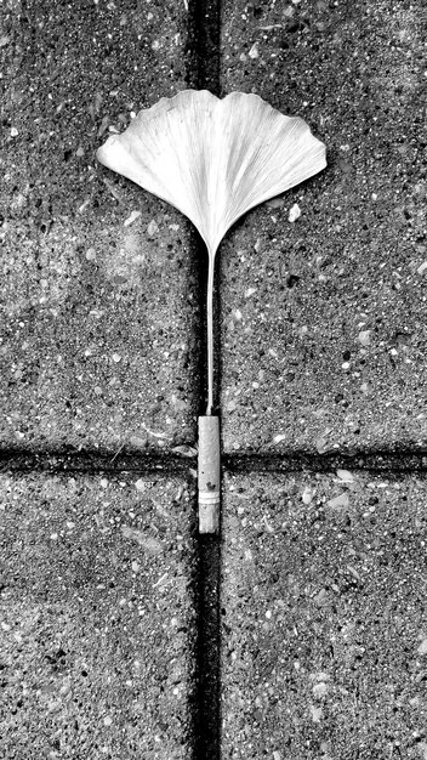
* **the cigarette butt z-depth (cm):** 41.5
* **depth of the ginkgo leaf at 214,163 (cm):** 41.1
* **3D dist the leaf stem at 210,332 to the cigarette butt at 209,474 (cm):** 4.9
* **viewer distance to the leaf stem (cm):** 41.6
* **the ginkgo leaf at 214,163 / the spot at 234,336 distance (cm):** 6.0
